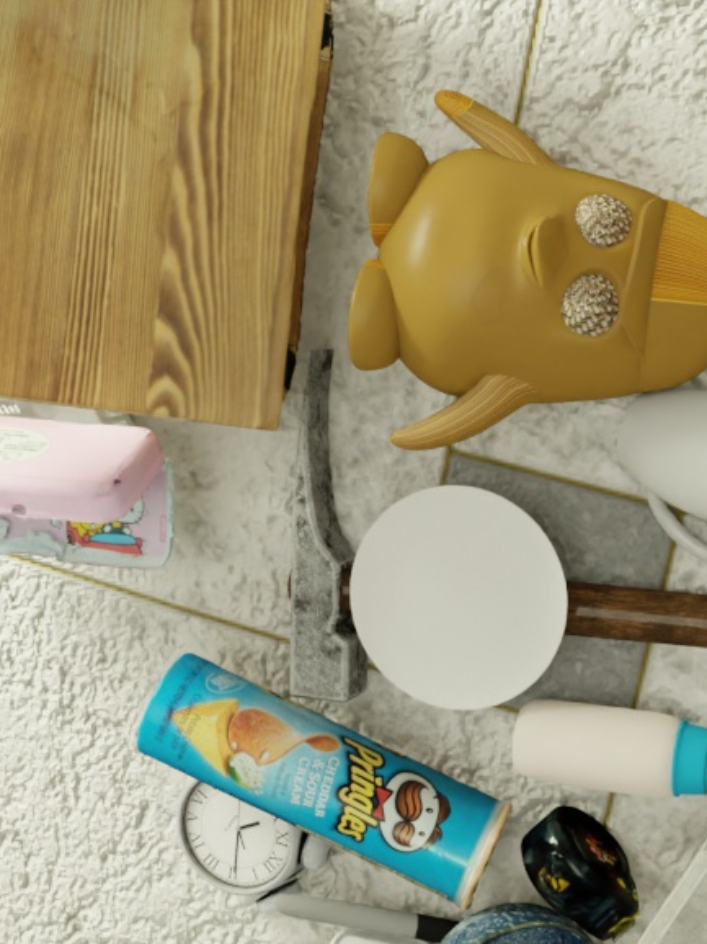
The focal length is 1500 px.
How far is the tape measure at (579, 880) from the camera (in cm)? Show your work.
Opposite edges: (539, 821), (628, 929)
Physical size across the view ≈ 8.4 cm
Size in the image = √((628 - 539)² + (929 - 821)²) = 140 px
Distance = focal length · physical size / size in the image = 1500 · 8.4 / 140 = 90.0 cm
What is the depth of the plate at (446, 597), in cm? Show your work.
Opposite edges: (458, 486), (458, 711)
Physical size across the view ≈ 13.4 cm
Size in the image = 711 - 486 = 225 px
Distance = focal length · physical size / size in the image = 1500 · 13.4 / 225 = 89.3 cm
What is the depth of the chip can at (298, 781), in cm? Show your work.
Opposite edges: (153, 696), (489, 859)
Physical size across the view ≈ 23.1 cm
Size in the image = √((489 - 153)² + (859 - 696)²) = 373 px
Distance = focal length · physical size / size in the image = 1500 · 23.1 / 373 = 92.9 cm
